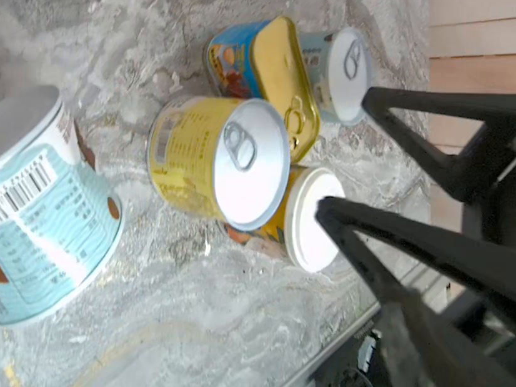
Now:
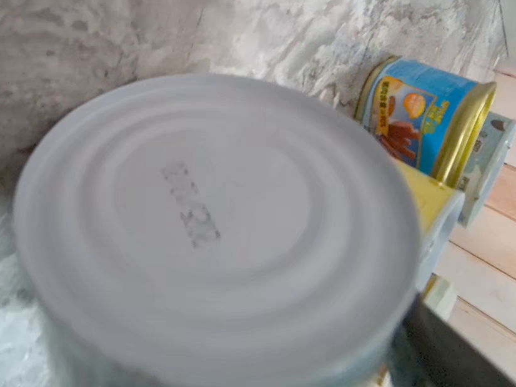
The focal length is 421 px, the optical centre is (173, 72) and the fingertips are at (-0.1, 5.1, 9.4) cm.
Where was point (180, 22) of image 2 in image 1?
out of view
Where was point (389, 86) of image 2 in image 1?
[214, 51]
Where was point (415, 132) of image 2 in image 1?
[238, 74]
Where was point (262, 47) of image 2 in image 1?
[65, 70]
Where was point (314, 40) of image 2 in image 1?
[117, 49]
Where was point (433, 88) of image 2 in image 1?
[238, 39]
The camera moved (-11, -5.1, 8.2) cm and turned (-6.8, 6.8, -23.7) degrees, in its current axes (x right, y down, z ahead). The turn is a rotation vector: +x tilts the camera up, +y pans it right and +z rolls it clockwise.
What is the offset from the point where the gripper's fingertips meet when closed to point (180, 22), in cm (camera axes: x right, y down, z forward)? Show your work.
Match in image 1: out of view, so can't triangulate
Depth ≈ 11.7 cm
Right of the camera = (x − centre x) × depth / focal length = (180 − 173) × 11.7 / 421 = 0.2 cm
Down from the camera = (y − centre y) × depth / focal length = (22 − 72) × 11.7 / 421 = -1.4 cm
Offset = (right, down, depth) − fingertips = (0.2, -1.4, 11.7) − (-0.1, 5.1, 9.4) = (0.3, -6.5, 2.3) cm
Between the fingers? no
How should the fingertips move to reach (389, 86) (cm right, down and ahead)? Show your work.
Match in image 1: (214, 51)
Lens distortion: small
Without the rotation = (214, 51) rotated by (6.8, -6.8, 23.7) degrees = (181, 10)
Disparity in x = 181 − 389 = -208 px
Pixels from centre = 181 − 173 = 8 px
Depth = (focal length × move right − pixels from centre × move ahead) / disparity = (421 × (-11) − 8 × 8.2) / (-208) = (-4631 − 65.6) / (-208) = -4696.6 / (-208) = 22.6 cm
Right of the camera = (x − centre x) × depth / focal length = (389 − 173) × 22.6 / 421 = 11.6 cm
Down from the camera = (y − centre y) × depth / focal length = (86 − 72) × 22.6 / 421 = 0.8 cm
Offset = (right, down, depth) − fingertips = (11.6, 0.8, 22.6) − (-0.1, 5.1, 9.4) = (11.7, -4.3, 13.2) cm
Between the fingers? no
